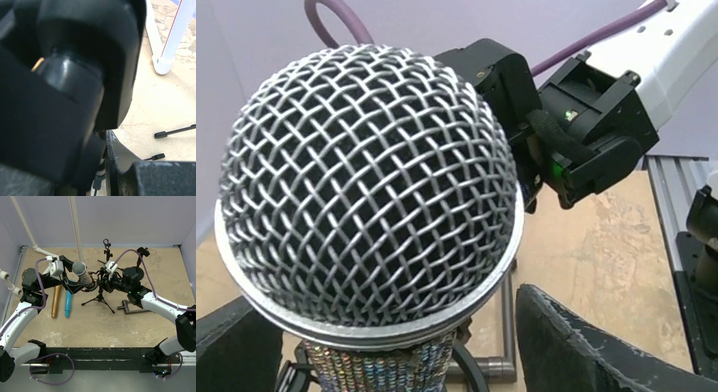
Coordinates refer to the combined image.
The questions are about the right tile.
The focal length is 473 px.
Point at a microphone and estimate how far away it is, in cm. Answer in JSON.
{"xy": [370, 186], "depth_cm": 7.3}
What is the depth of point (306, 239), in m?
0.07
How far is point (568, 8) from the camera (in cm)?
68.2
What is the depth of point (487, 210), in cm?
8.3
